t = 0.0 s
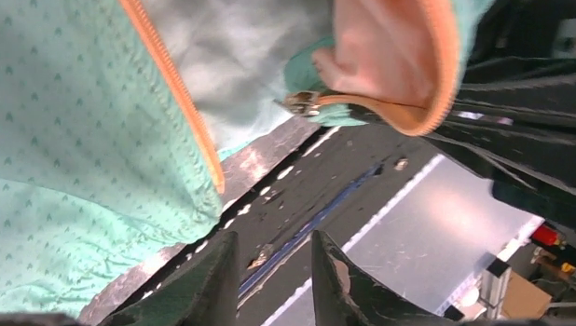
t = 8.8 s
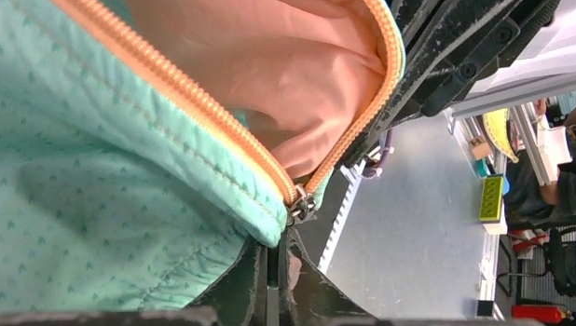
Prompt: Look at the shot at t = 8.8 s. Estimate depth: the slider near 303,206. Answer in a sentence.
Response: The camera is separated from the slider near 303,206 by 12.0 cm.

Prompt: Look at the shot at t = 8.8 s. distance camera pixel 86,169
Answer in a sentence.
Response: Seen from the camera, pixel 86,169 lies at a depth of 13.4 cm.

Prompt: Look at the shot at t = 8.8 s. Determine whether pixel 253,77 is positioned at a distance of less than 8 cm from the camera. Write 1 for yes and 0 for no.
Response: 0

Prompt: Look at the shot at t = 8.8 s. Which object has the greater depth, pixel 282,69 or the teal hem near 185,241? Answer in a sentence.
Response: Of the two, pixel 282,69 and the teal hem near 185,241, the farther is the teal hem near 185,241.

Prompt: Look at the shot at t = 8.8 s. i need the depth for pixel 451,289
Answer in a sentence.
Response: The distance from the camera to pixel 451,289 is 60.0 cm.

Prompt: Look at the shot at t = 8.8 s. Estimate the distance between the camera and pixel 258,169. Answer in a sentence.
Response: From the lens, pixel 258,169 is about 10.3 cm away.

